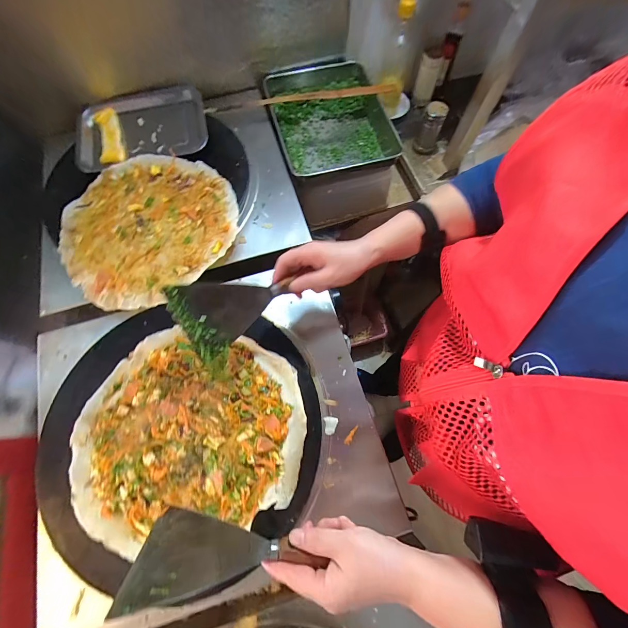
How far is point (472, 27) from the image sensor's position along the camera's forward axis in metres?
0.637

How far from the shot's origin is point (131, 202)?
543 millimetres

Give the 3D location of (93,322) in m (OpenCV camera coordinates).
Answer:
(-0.367, 0.014, 0.493)

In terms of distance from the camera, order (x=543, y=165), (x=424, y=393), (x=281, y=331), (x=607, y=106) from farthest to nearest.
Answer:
(x=281, y=331) → (x=424, y=393) → (x=543, y=165) → (x=607, y=106)

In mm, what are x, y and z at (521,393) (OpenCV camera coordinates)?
(156, 60, 222)

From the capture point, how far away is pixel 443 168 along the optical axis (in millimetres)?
690

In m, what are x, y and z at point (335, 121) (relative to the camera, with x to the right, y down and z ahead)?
(0.052, -0.458, 0.704)

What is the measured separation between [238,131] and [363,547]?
0.725 m

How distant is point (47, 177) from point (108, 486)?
686 millimetres

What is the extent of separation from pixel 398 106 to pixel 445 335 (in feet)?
2.225

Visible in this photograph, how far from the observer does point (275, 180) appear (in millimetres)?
596

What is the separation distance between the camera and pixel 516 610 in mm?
244

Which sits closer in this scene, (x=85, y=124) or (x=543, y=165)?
(x=543, y=165)

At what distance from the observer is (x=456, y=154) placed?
0.659 m

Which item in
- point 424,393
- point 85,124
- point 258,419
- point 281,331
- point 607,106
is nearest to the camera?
point 607,106

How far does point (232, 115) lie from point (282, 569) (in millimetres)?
779

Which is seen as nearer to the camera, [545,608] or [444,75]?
[545,608]

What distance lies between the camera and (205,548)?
11.66 inches

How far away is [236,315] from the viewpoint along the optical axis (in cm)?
39.6

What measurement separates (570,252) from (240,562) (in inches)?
14.96

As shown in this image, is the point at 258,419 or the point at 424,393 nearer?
the point at 424,393

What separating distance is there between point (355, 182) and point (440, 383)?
48.7cm

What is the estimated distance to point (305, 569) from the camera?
285 millimetres
